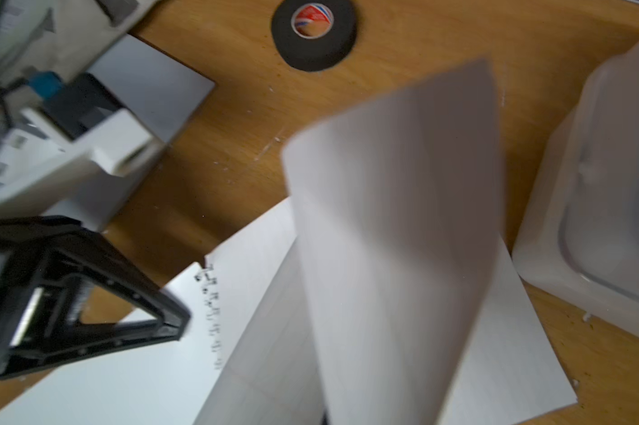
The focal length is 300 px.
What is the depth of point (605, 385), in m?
0.214
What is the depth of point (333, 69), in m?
0.312
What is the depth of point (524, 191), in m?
0.262
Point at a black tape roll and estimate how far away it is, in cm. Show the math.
Pixel: (315, 16)
Opposite edges: (271, 29), (355, 29)
Span in pixels = 355 - 271 = 84 px
Physical span: about 8.6 cm
Distance = focal length * physical span / span in pixels = 300 * 8.6 / 84 = 30.7 cm
